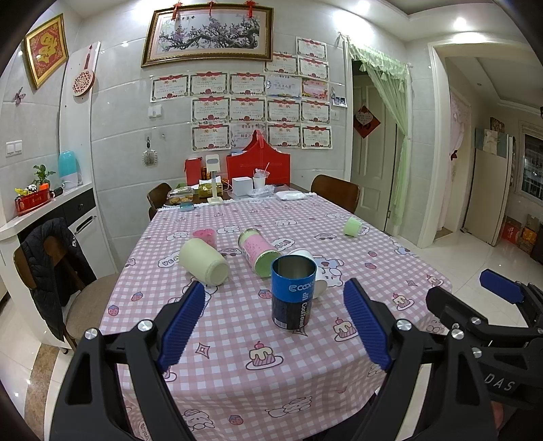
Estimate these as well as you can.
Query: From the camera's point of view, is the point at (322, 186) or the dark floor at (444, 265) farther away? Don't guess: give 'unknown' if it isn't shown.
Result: unknown
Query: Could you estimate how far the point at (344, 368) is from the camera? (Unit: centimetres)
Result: 25
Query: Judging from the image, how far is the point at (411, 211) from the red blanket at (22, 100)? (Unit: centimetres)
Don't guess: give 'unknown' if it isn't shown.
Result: unknown
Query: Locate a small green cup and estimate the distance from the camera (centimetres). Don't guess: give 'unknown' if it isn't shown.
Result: (352, 226), 62 cm
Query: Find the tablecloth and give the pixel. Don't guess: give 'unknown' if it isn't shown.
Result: (237, 373)
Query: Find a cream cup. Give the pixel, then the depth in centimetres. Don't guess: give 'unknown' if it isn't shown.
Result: (204, 261), 40 cm
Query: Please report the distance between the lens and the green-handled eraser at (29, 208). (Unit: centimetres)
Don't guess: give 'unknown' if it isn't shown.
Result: unknown
